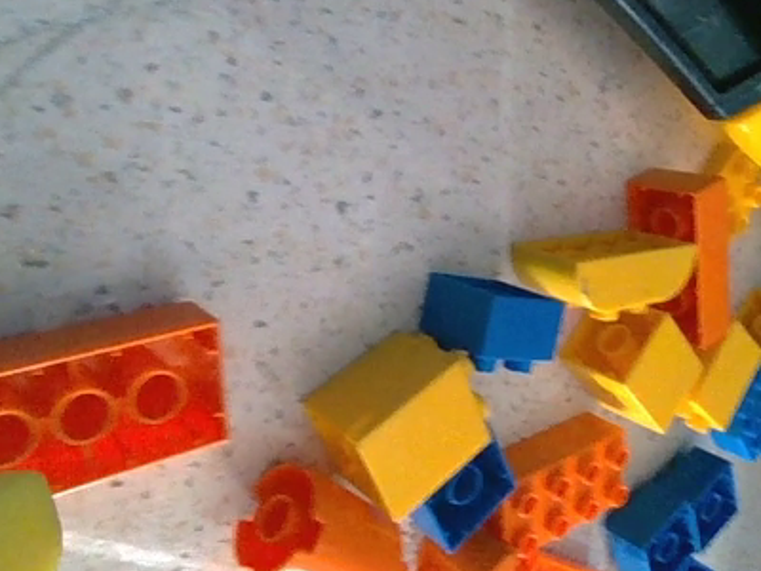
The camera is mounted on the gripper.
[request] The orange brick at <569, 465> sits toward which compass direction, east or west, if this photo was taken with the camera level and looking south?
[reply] west
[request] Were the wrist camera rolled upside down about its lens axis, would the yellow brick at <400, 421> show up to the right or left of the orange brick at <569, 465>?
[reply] right
